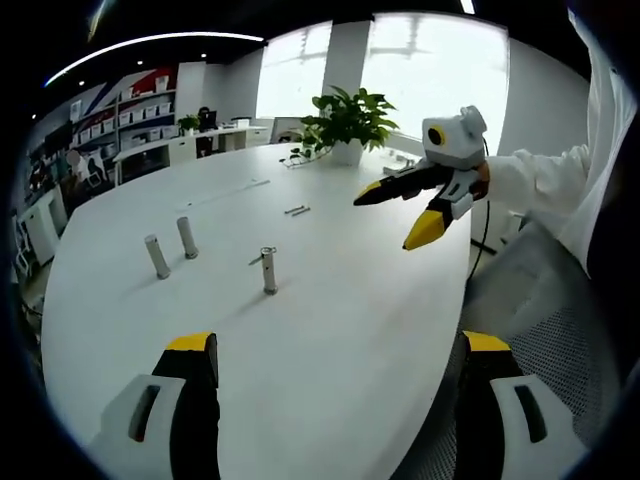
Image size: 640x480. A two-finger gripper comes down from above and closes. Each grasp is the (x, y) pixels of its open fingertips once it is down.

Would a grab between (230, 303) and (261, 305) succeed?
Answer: No

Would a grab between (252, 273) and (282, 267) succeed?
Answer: Yes

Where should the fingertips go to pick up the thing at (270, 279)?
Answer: [[248, 275], [287, 266]]

